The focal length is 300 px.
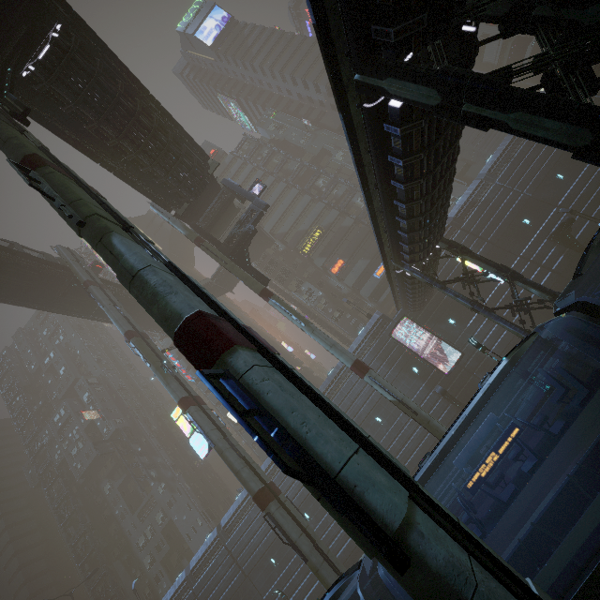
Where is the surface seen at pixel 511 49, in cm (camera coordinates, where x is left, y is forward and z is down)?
(-4023, 5709, -4773)

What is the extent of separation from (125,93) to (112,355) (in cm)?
6981

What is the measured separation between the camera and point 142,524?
2045 inches

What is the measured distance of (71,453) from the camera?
57781mm

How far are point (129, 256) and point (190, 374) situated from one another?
50.9m

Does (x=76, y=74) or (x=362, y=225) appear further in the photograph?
(x=362, y=225)

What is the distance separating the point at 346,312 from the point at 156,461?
43.7 meters

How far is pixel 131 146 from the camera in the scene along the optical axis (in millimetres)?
19328

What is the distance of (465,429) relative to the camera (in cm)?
793

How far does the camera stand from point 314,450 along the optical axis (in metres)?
4.18

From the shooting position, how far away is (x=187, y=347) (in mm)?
5348

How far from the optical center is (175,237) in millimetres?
71875

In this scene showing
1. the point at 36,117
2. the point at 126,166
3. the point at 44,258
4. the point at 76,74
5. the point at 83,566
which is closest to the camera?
the point at 76,74

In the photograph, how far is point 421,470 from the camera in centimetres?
813

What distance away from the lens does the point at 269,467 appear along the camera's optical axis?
108 feet

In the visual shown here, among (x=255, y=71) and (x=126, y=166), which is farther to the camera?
(x=255, y=71)

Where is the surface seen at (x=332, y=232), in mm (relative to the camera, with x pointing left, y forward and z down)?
(-5192, 48156, -10910)

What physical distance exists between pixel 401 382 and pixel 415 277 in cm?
1460

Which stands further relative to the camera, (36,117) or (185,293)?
(36,117)

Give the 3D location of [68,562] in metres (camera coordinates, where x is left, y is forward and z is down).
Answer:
(49.59, 64.38, 56.43)

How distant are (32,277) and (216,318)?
119 ft

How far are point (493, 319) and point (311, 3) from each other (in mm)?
16989

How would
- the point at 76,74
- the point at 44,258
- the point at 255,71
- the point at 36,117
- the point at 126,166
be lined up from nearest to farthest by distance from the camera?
the point at 76,74 < the point at 36,117 < the point at 126,166 < the point at 44,258 < the point at 255,71
